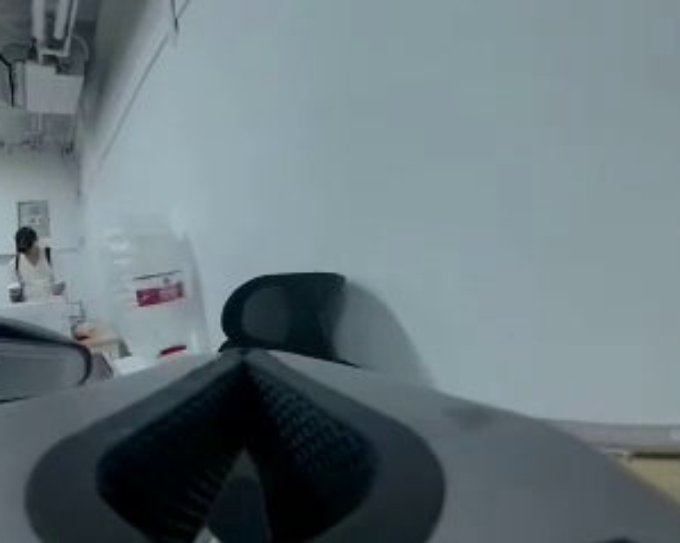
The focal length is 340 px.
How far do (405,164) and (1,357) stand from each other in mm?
545

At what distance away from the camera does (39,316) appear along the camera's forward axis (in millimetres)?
1716

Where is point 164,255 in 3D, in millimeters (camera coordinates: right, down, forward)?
(-623, -40, 1137)

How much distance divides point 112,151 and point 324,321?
2.458 meters

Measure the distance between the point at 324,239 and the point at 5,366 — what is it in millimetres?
596

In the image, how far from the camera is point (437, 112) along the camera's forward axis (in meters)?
0.481

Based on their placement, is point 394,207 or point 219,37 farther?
point 219,37

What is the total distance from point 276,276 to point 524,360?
1.660ft

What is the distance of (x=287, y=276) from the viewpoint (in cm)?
75.7

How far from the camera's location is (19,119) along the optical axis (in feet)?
9.506

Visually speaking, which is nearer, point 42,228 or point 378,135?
point 378,135

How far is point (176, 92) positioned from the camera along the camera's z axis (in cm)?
111.1

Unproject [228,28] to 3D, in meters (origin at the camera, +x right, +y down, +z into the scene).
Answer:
(-0.293, -0.700, 0.797)

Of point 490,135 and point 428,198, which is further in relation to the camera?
point 428,198

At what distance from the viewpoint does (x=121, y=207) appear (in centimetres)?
204.8

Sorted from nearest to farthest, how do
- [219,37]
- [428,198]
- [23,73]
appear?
[428,198]
[219,37]
[23,73]

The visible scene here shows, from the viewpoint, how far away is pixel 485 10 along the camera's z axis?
0.388 m

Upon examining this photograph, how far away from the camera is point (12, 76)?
1.761m

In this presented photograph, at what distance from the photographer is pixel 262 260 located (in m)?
0.872

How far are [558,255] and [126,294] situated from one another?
1193 mm

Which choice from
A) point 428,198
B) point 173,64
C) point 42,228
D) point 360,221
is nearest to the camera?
point 428,198

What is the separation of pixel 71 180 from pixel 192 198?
5.082 m

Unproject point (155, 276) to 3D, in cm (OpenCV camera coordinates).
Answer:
(-63.1, 3.6, 109.4)
